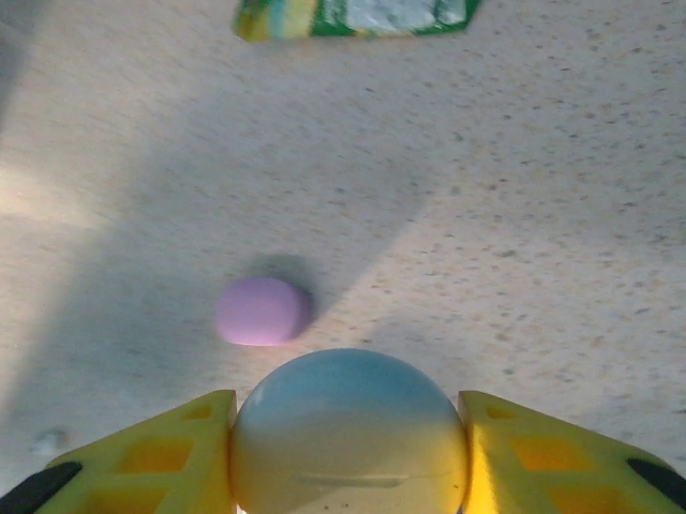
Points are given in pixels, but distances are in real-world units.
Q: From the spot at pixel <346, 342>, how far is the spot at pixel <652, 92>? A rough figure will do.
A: approximately 8 inches
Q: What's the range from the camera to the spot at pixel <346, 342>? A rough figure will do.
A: approximately 10 inches
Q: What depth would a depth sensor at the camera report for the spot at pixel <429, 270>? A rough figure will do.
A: approximately 9 inches
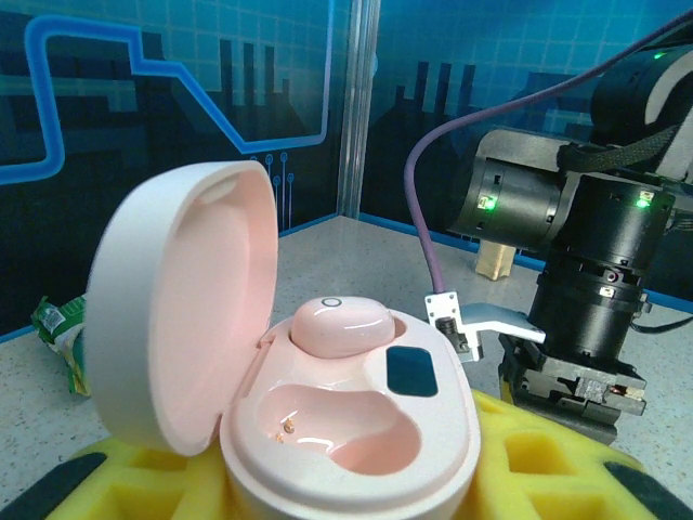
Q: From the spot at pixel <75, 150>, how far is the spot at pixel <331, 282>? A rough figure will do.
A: approximately 13 inches
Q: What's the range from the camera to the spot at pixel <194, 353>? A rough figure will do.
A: approximately 3 inches
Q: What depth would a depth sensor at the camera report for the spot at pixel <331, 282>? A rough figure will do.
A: approximately 23 inches
